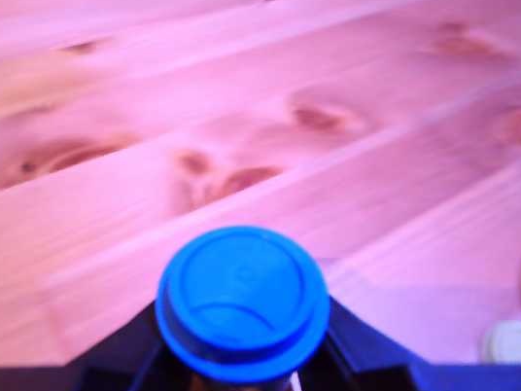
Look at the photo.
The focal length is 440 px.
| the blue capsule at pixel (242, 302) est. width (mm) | 35 |
